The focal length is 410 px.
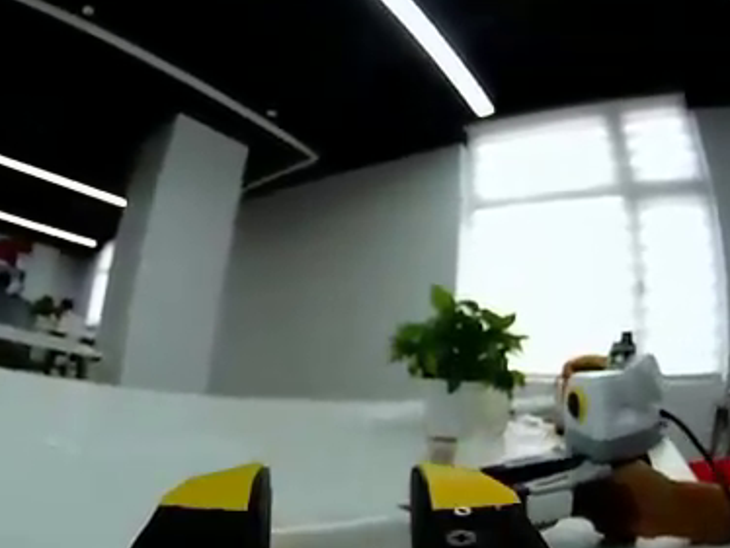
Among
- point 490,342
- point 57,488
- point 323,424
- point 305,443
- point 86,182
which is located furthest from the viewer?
point 86,182

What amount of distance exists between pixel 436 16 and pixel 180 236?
2.24 meters

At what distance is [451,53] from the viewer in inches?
75.54

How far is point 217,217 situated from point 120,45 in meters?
1.51

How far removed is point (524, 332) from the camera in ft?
7.34

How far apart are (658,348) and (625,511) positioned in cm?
211.0

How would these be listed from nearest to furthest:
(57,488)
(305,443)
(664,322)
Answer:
(57,488), (305,443), (664,322)

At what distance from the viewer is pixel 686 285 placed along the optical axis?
177.7 centimetres

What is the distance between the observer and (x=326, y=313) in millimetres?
3001

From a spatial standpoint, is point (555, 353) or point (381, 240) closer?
point (555, 353)

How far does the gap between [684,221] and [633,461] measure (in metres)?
2.33

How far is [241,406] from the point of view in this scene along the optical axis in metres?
0.95

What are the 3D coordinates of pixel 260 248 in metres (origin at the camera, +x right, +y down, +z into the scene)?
(-0.923, -0.226, 3.587)

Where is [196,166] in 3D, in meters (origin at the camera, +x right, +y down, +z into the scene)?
(-1.266, -0.819, 2.874)

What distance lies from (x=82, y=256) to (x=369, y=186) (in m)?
3.31

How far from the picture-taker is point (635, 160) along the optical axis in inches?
81.95

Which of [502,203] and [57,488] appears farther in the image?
[502,203]

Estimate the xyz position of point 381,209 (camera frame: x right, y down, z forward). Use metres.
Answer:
(0.124, -0.468, 2.993)

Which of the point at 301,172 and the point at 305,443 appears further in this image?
the point at 301,172

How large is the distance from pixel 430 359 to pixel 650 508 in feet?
2.71

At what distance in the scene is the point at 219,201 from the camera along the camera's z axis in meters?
3.04

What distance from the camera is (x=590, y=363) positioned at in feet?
3.50

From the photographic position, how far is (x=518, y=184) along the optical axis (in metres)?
2.48
